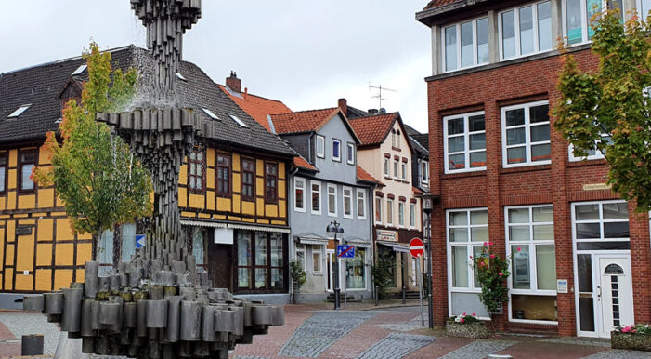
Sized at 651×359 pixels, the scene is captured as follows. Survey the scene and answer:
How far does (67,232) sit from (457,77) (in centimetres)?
1588

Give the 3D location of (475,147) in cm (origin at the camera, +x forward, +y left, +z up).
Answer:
(2301, -412, 88)

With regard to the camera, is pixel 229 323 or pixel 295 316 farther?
pixel 295 316

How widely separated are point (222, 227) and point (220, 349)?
24195 millimetres

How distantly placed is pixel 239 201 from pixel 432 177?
13.4 meters

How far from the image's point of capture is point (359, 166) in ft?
152

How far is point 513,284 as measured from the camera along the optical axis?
22131mm

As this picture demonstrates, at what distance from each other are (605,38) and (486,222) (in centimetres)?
1246

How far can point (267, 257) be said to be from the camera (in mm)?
36810

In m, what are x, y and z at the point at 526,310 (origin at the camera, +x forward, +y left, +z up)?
(21.83, -5.16, -3.37)

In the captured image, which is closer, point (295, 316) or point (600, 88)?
point (600, 88)

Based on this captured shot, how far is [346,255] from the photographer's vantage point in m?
32.2

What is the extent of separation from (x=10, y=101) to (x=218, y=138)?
942 centimetres

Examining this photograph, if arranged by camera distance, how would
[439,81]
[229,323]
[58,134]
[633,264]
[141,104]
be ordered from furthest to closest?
[58,134], [439,81], [633,264], [141,104], [229,323]

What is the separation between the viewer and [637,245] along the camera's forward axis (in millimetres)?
19843

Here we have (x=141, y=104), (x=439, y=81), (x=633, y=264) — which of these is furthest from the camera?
(x=439, y=81)

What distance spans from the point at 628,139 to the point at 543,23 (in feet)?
40.5

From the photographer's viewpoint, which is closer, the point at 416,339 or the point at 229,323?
the point at 229,323

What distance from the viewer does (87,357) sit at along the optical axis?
13.9m

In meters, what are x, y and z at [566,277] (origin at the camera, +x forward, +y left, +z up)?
(21.01, -5.94, -2.42)

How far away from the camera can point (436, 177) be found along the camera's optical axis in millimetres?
23616

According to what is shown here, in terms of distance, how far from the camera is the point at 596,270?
20769 mm

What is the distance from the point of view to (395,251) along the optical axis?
154ft
